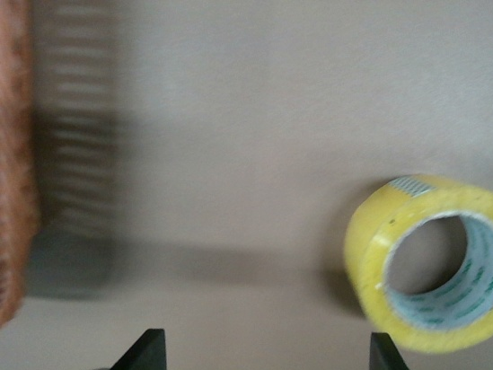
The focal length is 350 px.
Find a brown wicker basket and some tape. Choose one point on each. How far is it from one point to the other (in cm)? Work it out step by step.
Brown wicker basket: pixel (19, 208), depth ≈ 17.6 cm
Tape: pixel (452, 318), depth ≈ 23.2 cm
Offset in the image plane ≈ 25.7 cm
Depth offset = 23.2 - 17.6 = 5.6 cm
Distance = √(offset in the image plane² + depth offset²) = √(25.7² + 5.6²) = 26.3 cm
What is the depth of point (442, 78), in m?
0.225
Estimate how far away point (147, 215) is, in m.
0.241
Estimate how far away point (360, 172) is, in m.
0.241
